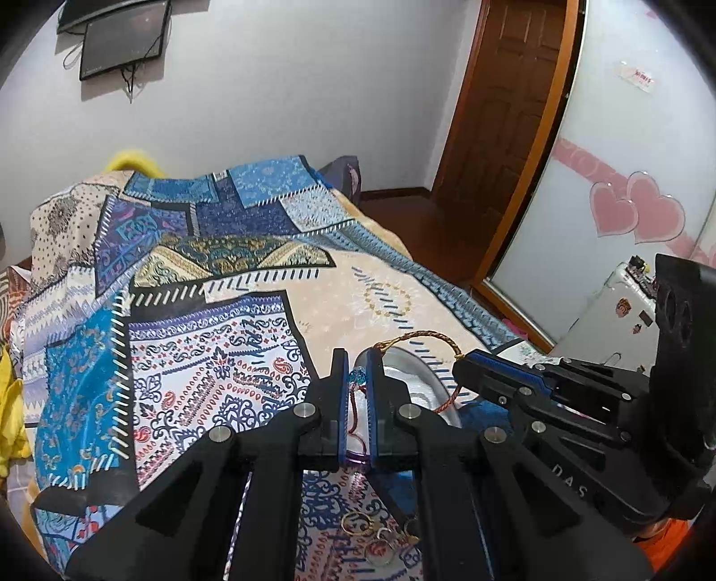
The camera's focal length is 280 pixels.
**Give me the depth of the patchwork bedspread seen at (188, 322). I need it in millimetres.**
Roughly 220 mm.

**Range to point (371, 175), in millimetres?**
Point (371, 175) sits about 1742 mm away.

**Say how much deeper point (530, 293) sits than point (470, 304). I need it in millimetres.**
715 mm behind.

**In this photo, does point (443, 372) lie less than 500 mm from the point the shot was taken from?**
Yes

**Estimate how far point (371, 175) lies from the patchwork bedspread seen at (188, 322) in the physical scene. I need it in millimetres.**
My estimate is 1731 mm.

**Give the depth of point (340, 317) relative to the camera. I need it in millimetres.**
273 mm.

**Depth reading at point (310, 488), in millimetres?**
That's 148 mm.

